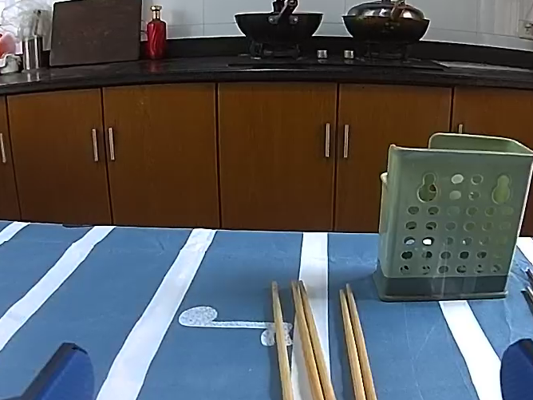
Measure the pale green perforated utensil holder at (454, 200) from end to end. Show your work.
Real size ≈ 15.3 cm
Opposite edges: (450, 298), (460, 134)
Size in pixels = √((460 - 450)² + (298 - 134)²) = 164 px
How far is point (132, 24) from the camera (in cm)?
182.3
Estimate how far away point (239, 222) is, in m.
1.59
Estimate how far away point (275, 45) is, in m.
1.65
